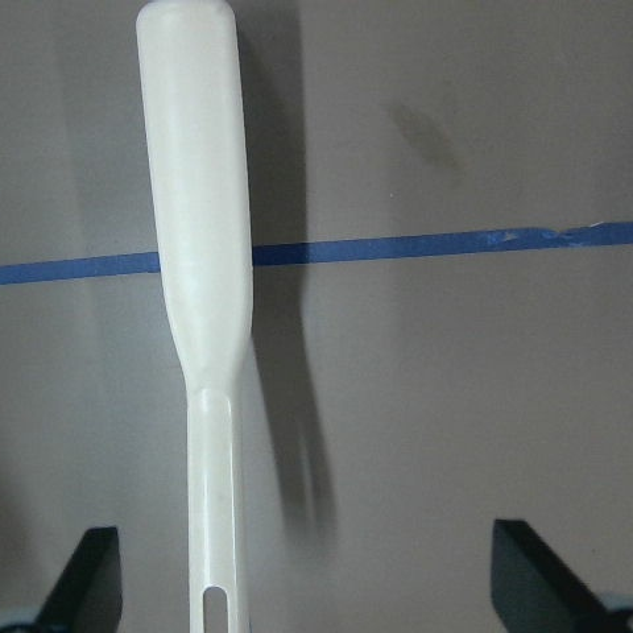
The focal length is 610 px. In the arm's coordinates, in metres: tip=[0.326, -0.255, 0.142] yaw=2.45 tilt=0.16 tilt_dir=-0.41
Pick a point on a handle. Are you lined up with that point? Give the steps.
Handle: pixel (187, 36)
Spot straight below the gripper: (327, 385)
Offset right in the picture ≈ -0.048 m
Offset up in the picture ≈ 0.150 m
Picture right, in the arm's axes = (cos(yaw), sin(yaw)) = (cos(2.45), sin(2.45)) = (-0.770, 0.638)
Picture up, in the arm's axes = (-sin(yaw), cos(yaw)) = (-0.638, -0.770)
Move = offset right × picture right + offset up × picture up = -0.048 × (-0.770, 0.638) + 0.150 × (-0.638, -0.770) = (-0.059, -0.146) m
New position = tip + move = (0.326, -0.255) + (-0.059, -0.146) = (0.267, -0.401) m
Length of the move = √((-0.059)² + (-0.146)²) = 0.157 m
Lined up (within 0.02 m)? 0.157 ≥ 0.02, so no
